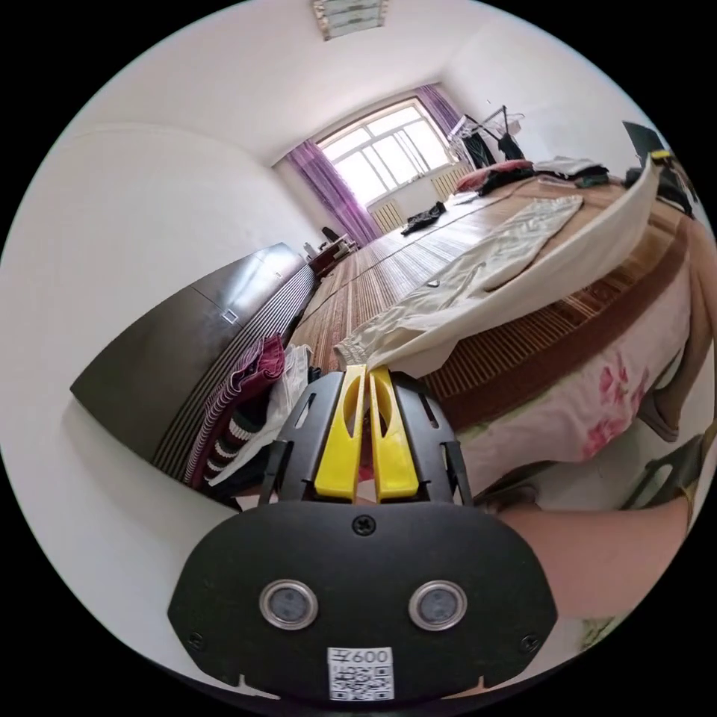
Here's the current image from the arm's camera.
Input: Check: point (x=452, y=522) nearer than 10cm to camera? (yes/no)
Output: Yes
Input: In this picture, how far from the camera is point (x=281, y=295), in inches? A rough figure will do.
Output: Roughly 82in
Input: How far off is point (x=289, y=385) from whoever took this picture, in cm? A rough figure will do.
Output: Roughly 69cm
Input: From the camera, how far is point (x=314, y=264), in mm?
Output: Roughly 3113mm
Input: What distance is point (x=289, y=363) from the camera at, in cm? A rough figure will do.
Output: Roughly 78cm
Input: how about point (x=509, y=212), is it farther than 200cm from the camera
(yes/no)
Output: No
